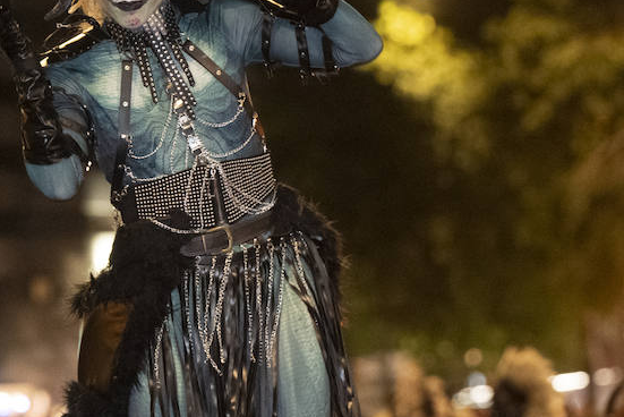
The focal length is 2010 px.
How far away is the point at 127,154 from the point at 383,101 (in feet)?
94.4

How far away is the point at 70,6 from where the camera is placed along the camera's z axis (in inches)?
191

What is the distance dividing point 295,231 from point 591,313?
1136 inches

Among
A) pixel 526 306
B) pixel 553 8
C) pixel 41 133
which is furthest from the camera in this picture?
pixel 526 306

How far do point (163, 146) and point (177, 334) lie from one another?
1.47 ft

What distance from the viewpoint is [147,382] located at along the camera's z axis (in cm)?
456

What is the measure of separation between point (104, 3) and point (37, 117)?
369 mm

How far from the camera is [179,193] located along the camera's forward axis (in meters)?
4.69

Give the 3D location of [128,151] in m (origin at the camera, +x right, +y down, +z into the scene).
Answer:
(-0.43, -0.13, 4.73)

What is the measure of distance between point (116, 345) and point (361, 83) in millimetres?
29561

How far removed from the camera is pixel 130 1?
185 inches

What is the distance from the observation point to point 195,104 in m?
4.71

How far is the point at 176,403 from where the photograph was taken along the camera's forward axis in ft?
14.9

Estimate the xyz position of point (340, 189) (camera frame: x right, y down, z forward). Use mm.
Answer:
(462, -308, 33195)

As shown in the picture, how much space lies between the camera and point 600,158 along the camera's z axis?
25255 mm

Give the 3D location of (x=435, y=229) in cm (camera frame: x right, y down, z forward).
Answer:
(191, 32, 3142)

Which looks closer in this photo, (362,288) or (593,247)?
(593,247)

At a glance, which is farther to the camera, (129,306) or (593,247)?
(593,247)

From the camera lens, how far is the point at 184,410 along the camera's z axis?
14.9ft

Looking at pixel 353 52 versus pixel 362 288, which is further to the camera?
pixel 362 288

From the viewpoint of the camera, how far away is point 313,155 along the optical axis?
33693 millimetres

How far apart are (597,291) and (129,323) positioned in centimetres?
2420

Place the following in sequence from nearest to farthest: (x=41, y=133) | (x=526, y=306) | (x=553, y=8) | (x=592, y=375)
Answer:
(x=41, y=133)
(x=553, y=8)
(x=526, y=306)
(x=592, y=375)
